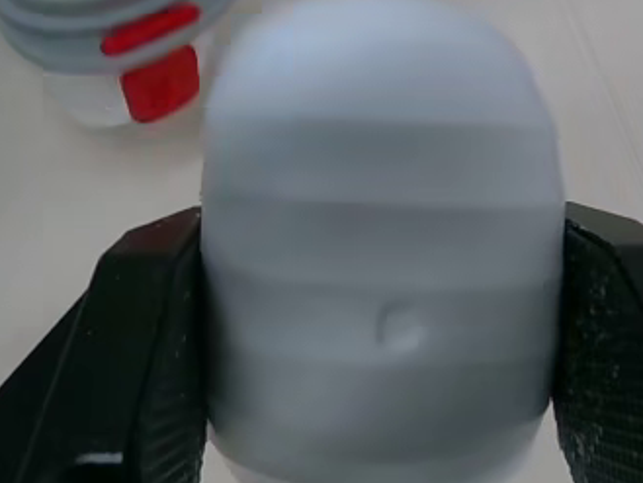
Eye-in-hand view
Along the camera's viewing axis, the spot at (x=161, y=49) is 154 millimetres out.
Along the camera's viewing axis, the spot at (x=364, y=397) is 79 millimetres out.
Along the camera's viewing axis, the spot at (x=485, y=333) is 79 millimetres out.
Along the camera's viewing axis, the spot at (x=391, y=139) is 76 millimetres out.
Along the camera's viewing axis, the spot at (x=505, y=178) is 79 millimetres out.
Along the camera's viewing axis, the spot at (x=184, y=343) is 73 millimetres out.
